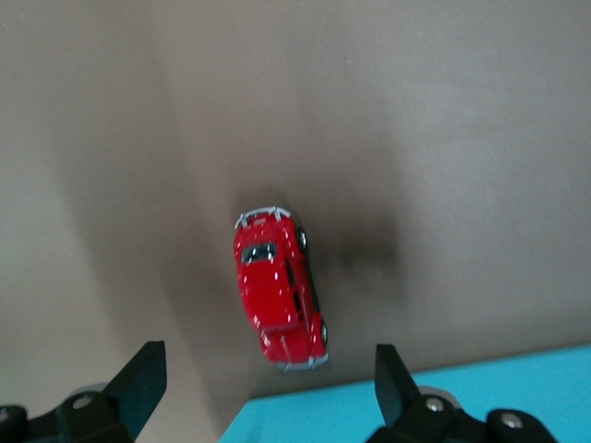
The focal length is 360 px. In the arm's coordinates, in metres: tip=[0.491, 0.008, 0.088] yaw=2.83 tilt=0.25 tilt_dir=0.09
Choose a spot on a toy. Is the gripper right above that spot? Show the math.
Toy: pixel (275, 285)
Where the gripper would land: (302, 296)
Offset right in the picture ≈ -0.015 m
Offset up in the picture ≈ 0.010 m
Picture right, in the arm's axes = (cos(yaw), sin(yaw)) = (cos(2.83), sin(2.83)) = (-0.952, 0.307)
Picture up, in the arm's axes = (-sin(yaw), cos(yaw)) = (-0.307, -0.952)
Move = offset right × picture right + offset up × picture up = -0.015 × (-0.952, 0.307) + 0.010 × (-0.307, -0.952) = (0.011, -0.014) m
Target = tip + move = (0.491, 0.008) + (0.011, -0.014) = (0.502, -0.006) m
Length of the move = √(0.011² + (-0.014)²) = 0.018 m
Lined up (within 0.02 m)? 0.018 < 0.02, so yes
